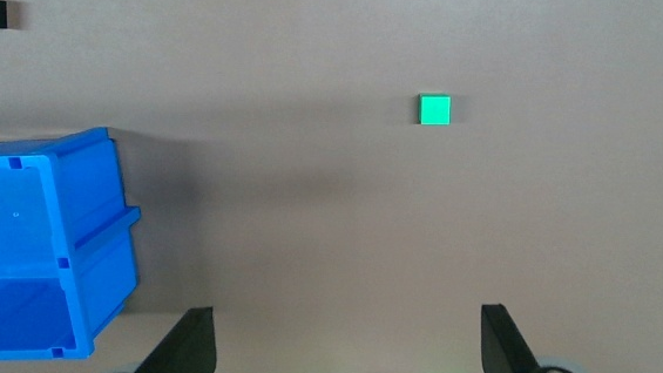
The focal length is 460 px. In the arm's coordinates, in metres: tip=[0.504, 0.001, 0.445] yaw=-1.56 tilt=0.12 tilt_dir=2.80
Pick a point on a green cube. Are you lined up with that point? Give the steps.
Green cube: pixel (434, 104)
Spot straight below the gripper: (381, 115)
Gap right in the picture ~ 0.068 m
Gap up in the picture ~ 0.016 m
Picture right, in the arm's axes = (cos(yaw), sin(yaw)) = (cos(-1.56), sin(-1.56)) = (0.011, -1.000)
Picture up, in the arm's axes = (-sin(yaw), cos(yaw)) = (1.000, 0.011)
Move = gap right * picture right + gap up * picture up = 0.068 * (0.011, -1.000) + 0.016 * (1.000, 0.011) = (0.017, -0.068) m
New position = tip + move = (0.504, 0.001) + (0.017, -0.068) = (0.521, -0.067) m
Distance to move = sqrt(0.017**2 + (-0.068)**2) = 0.070 m
Lined up (within 0.02 m)? 0.070 >= 0.02, so no
